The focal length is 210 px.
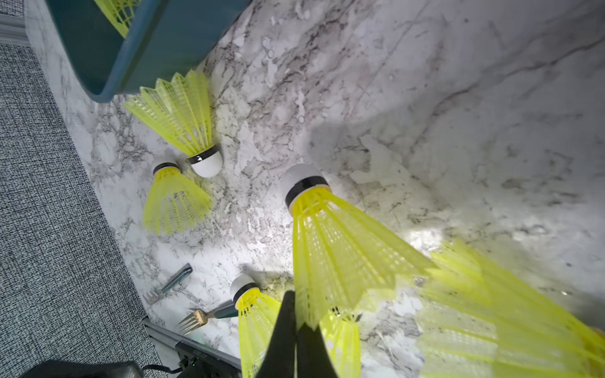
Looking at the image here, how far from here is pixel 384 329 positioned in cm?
15.0

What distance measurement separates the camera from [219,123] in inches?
7.68

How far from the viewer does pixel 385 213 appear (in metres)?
0.129

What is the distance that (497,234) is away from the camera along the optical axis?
102 mm

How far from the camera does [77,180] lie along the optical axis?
1.783ft

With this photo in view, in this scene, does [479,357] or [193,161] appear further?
[193,161]

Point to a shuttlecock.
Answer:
(327, 235)

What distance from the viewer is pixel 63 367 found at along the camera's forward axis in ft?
0.502

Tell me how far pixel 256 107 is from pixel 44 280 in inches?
25.86

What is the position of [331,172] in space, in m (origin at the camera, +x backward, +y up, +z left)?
(-0.143, 0.007, -0.025)

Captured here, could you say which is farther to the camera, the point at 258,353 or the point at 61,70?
the point at 61,70

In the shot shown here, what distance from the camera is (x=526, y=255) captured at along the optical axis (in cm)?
9.8

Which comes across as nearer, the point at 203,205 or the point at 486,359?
the point at 486,359

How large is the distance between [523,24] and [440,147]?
0.050m

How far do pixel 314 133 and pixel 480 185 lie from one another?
0.092 metres

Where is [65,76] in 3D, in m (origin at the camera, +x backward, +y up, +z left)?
(-0.412, 0.195, 0.447)

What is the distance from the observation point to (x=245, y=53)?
15.8 centimetres

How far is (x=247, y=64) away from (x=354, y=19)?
0.269 ft
